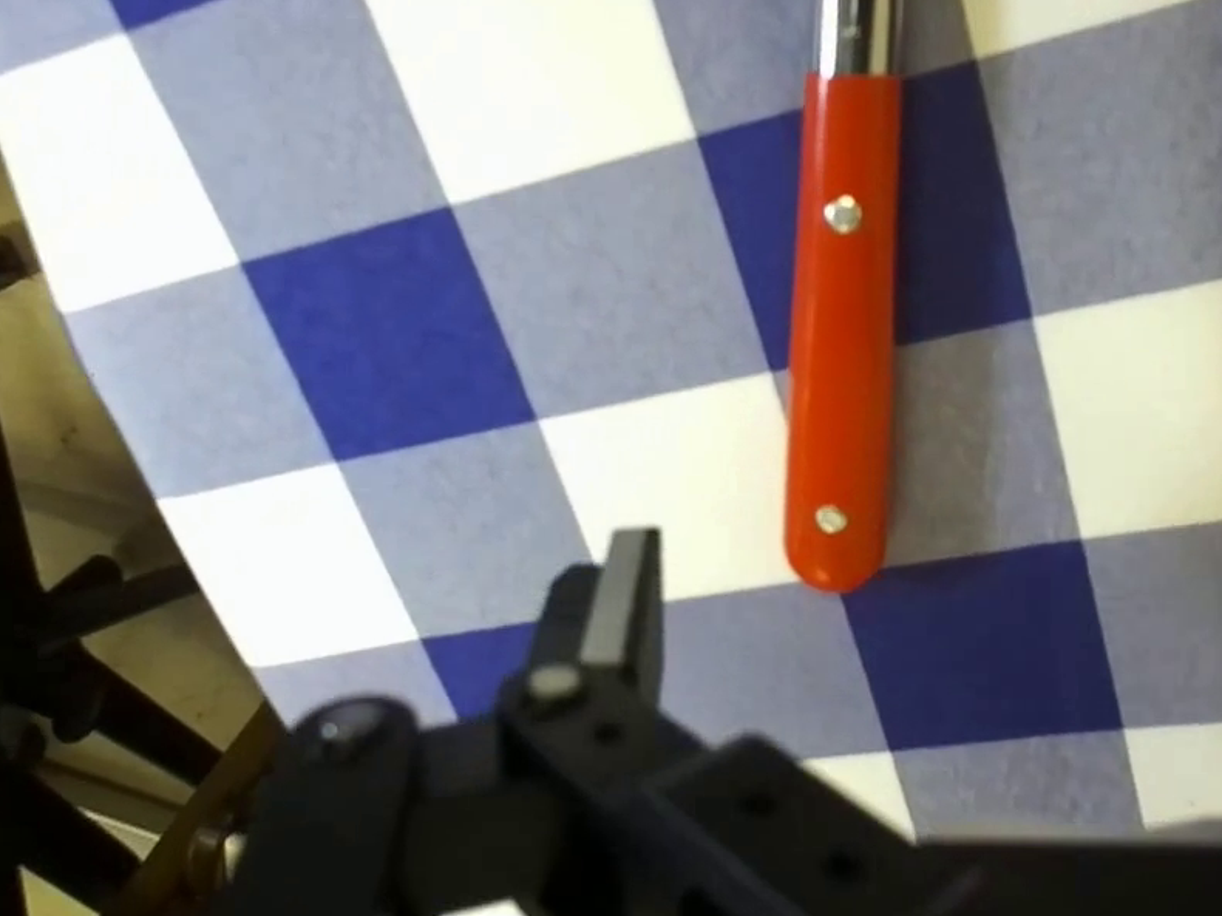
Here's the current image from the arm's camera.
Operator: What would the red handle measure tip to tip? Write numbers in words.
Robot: eighty-eight millimetres
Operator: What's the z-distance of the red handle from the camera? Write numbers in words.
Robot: one hundred seventy millimetres
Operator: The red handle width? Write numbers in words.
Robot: sixteen millimetres
